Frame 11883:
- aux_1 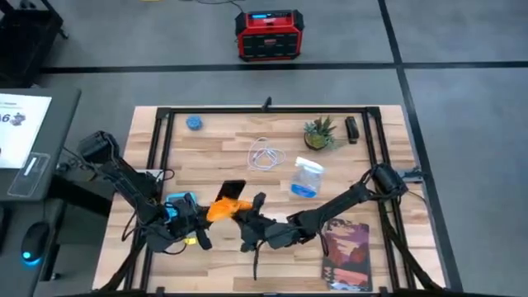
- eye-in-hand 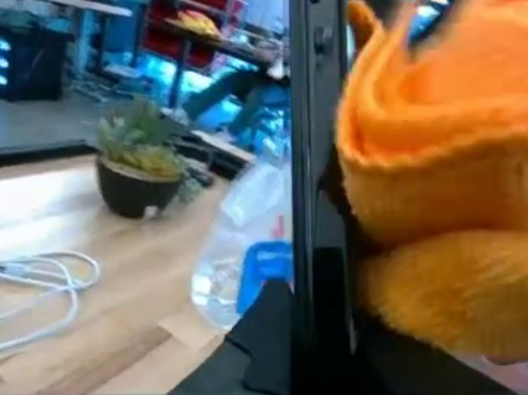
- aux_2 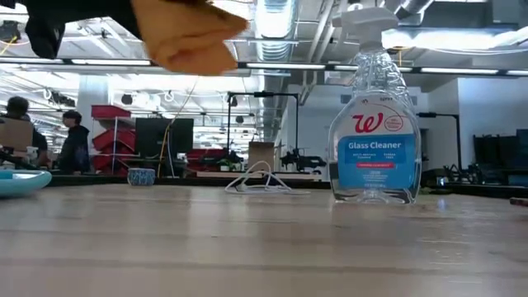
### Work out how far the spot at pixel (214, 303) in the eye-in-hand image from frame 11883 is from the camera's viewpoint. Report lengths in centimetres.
approximately 41.9 cm

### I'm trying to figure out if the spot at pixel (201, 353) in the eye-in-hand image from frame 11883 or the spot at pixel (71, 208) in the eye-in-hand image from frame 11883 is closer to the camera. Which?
the spot at pixel (201, 353) in the eye-in-hand image from frame 11883

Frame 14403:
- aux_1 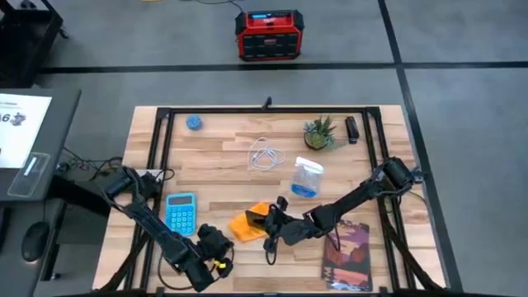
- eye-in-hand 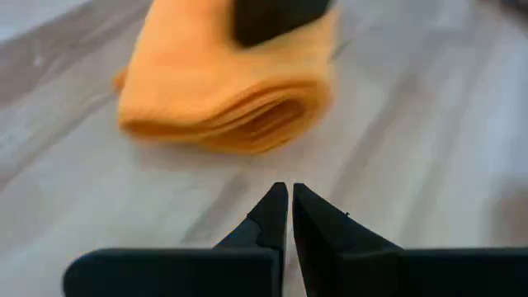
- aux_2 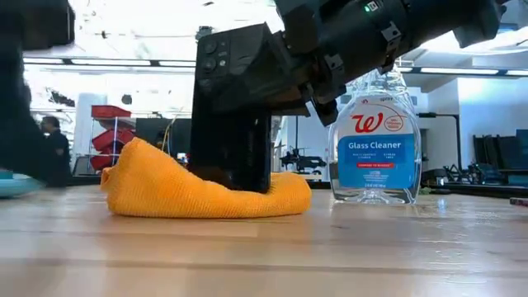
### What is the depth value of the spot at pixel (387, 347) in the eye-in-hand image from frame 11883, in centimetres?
approximately 7.1 cm

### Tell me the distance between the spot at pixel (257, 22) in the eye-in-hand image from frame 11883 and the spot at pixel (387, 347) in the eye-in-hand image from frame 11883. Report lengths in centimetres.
approximately 432.0 cm

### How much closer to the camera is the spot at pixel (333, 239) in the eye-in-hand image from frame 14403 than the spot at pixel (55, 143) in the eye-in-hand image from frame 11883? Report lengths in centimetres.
60.8 cm

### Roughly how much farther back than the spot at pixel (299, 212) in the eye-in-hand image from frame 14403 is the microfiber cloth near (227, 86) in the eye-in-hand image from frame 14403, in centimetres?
approximately 3.1 cm

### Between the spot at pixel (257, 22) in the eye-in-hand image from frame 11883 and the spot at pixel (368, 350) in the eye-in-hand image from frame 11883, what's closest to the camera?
the spot at pixel (368, 350) in the eye-in-hand image from frame 11883

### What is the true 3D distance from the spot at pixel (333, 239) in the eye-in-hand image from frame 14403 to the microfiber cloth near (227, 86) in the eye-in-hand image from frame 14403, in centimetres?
approximately 8.0 cm

